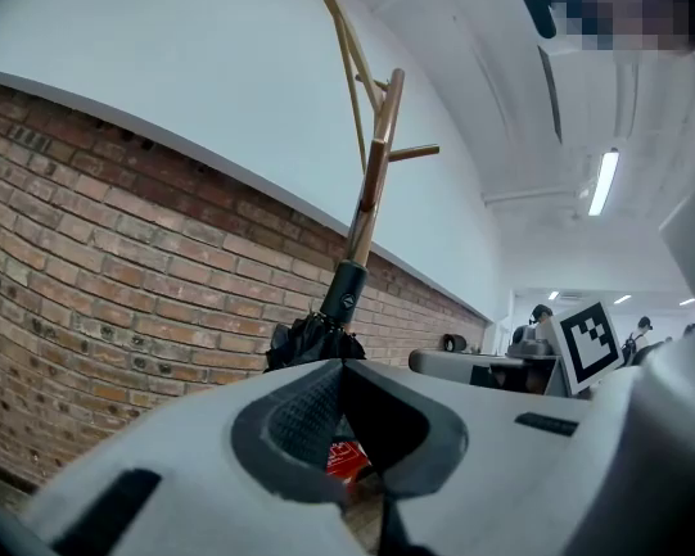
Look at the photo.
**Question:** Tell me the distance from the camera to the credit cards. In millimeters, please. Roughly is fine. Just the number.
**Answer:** credit cards not found

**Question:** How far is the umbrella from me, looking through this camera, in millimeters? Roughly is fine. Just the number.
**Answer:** 158

